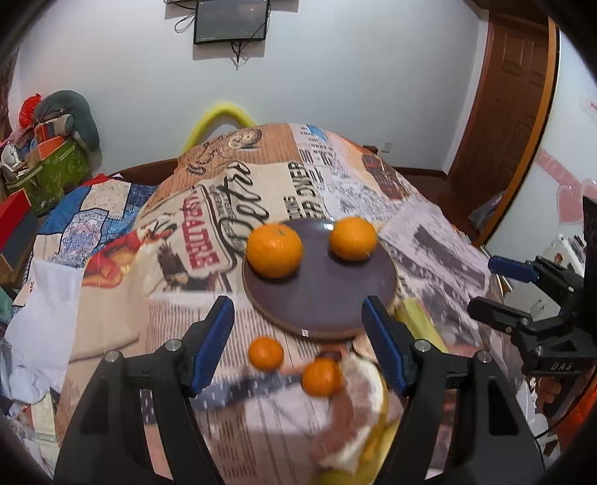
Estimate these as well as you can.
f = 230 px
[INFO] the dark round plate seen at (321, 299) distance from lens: 0.260m.
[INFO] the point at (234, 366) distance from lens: 0.187m.
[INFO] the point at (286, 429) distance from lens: 0.146m.
